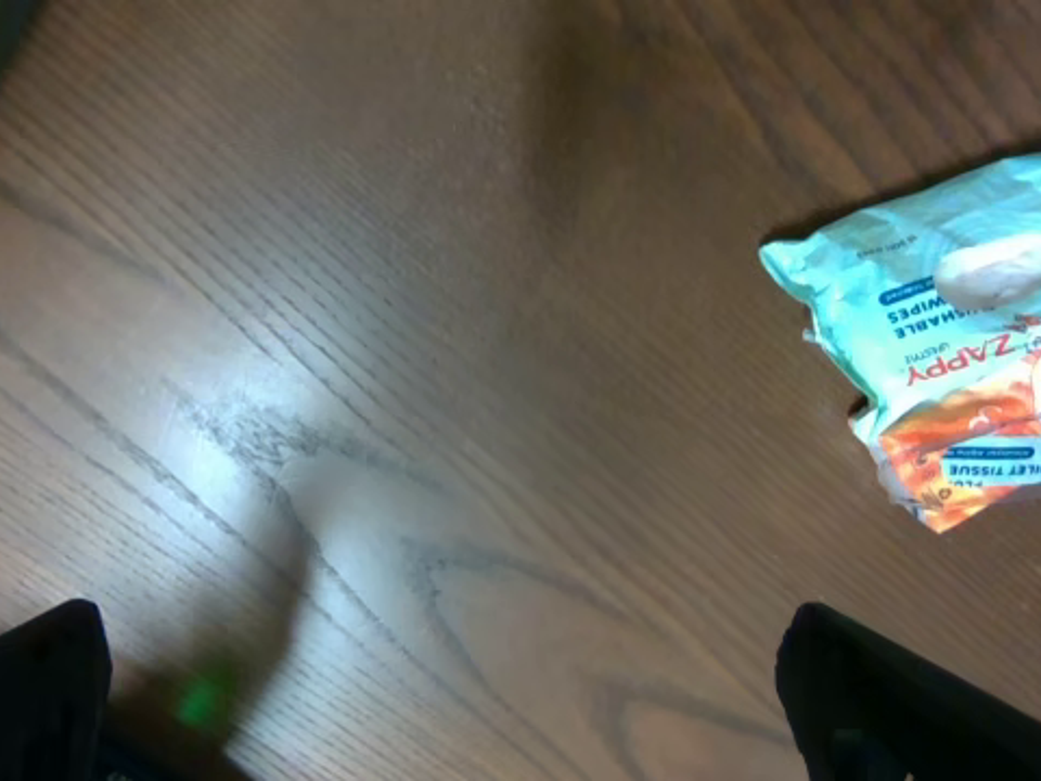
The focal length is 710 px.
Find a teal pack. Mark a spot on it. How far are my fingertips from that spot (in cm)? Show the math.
Where the fingertips would meet: pixel (437, 641), depth ≈ 9.5 cm
Teal pack: pixel (909, 346), depth ≈ 24.3 cm
Ahead = object depth − fingertip depth = 24.3 − 9.5 = 14.8 cm
Right of the fingertips ≈ 16.3 cm
Down from the fingertips ≈ -5.0 cm
Straight-line distance = √(ahead² + right² + down²) = √(14.8² + 16.3² + (-5.0)²) = 22.6 cm
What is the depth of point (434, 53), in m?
0.258
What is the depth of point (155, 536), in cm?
31.6
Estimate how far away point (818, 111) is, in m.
0.260
